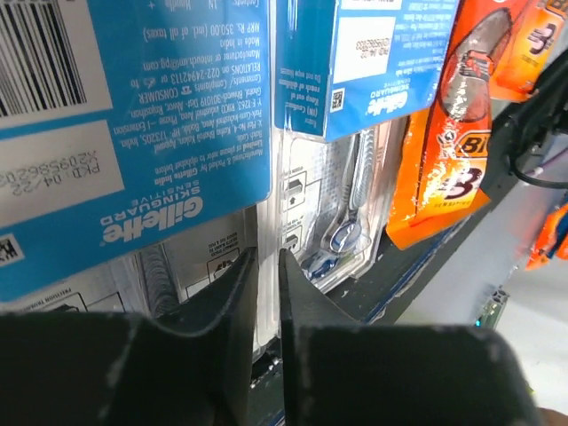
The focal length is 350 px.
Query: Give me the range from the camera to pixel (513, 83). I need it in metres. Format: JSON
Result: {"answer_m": 0.242}
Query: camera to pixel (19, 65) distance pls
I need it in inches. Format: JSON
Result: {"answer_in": 2.5}
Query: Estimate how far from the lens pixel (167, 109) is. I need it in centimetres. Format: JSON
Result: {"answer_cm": 8.4}
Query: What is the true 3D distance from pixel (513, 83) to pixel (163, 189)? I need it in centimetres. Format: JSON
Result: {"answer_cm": 26.0}
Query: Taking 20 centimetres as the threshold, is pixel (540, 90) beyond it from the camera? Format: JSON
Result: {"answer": true}
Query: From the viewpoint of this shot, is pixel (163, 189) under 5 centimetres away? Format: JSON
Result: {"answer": false}
